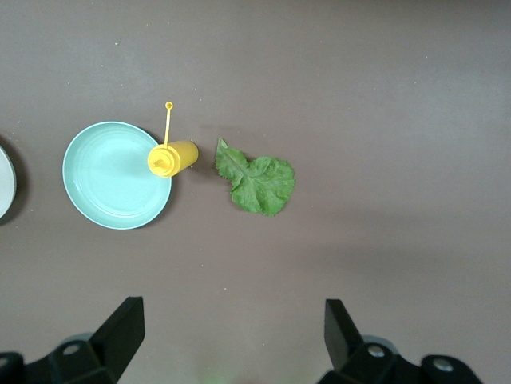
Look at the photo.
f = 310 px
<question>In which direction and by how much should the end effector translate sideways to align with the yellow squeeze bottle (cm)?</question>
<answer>Left 11.0 centimetres</answer>
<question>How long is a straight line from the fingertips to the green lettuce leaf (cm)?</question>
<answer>42.1 centimetres</answer>
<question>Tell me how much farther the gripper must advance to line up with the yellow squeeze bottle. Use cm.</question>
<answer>27.2 centimetres</answer>
